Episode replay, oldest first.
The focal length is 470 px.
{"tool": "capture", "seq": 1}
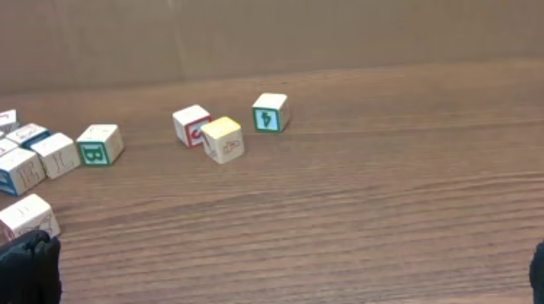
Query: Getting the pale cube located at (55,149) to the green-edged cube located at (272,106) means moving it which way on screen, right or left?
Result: right
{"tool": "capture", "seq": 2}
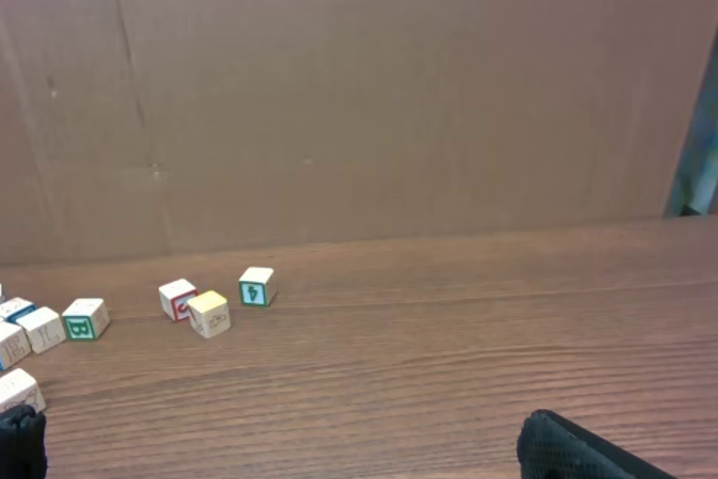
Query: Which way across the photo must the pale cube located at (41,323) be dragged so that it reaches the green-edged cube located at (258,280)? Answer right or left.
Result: right
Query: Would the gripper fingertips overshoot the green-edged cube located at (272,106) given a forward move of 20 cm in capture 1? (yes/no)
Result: no
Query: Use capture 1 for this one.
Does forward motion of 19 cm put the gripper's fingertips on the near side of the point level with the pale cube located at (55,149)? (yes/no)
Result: yes
